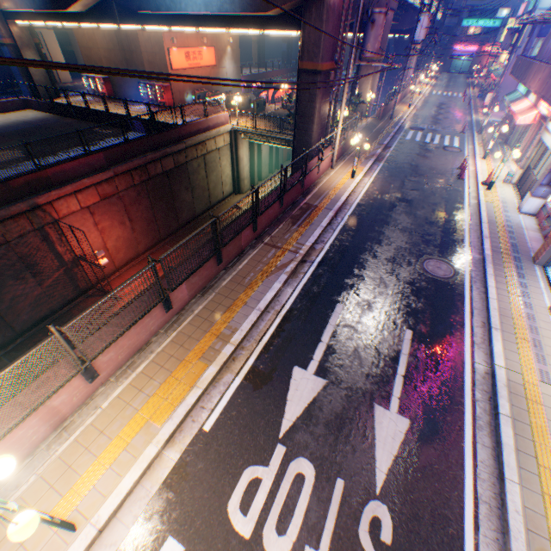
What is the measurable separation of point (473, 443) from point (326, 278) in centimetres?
580

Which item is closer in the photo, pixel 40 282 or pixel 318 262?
pixel 318 262

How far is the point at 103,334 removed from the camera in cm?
635

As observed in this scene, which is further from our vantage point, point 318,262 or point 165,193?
point 165,193

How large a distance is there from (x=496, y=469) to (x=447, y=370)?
7.21 ft

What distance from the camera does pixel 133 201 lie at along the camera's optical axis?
17688 millimetres

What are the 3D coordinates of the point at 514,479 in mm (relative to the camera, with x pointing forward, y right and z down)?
(5312, 4607, 3943)

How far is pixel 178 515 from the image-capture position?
4.95 meters

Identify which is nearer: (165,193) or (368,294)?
(368,294)

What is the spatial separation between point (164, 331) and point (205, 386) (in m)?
2.10

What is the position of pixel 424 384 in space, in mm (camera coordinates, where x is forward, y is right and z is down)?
(6953, 3770, 2749)

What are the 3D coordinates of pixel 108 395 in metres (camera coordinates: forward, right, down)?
(6.29, -3.82, 2.74)

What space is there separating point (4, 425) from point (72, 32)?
55.6m

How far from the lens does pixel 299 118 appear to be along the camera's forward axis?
1730 cm

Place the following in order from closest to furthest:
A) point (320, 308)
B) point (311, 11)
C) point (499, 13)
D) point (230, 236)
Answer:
point (320, 308) → point (230, 236) → point (311, 11) → point (499, 13)

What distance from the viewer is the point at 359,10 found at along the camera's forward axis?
40.4 ft

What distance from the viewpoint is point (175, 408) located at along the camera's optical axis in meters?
6.14

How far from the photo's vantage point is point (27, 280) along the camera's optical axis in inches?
543

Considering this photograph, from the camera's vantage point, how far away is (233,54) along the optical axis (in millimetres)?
32625

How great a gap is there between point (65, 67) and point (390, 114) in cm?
3424

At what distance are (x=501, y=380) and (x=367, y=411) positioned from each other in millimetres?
3552

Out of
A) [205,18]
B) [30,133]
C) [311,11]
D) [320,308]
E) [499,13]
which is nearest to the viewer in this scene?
[320,308]

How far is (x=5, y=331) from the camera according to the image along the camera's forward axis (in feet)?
44.9
